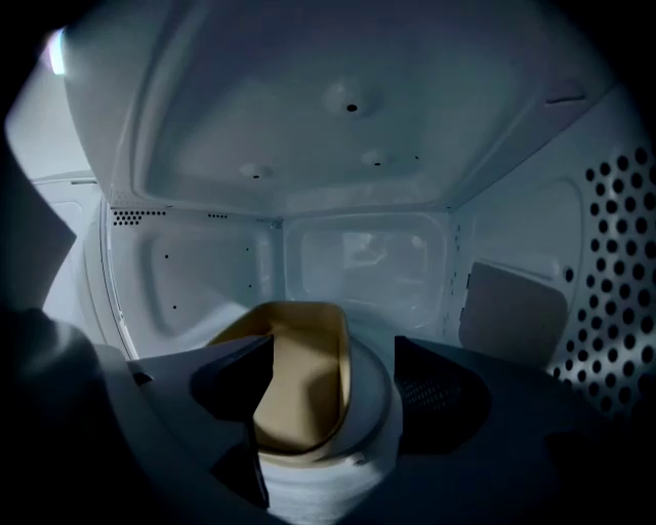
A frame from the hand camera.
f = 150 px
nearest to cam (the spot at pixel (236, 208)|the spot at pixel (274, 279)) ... The spot at pixel (236, 208).
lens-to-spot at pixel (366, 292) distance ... 0.228 meters.
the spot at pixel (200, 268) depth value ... 0.175 meters.
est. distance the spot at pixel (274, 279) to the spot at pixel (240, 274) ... 0.064 meters.
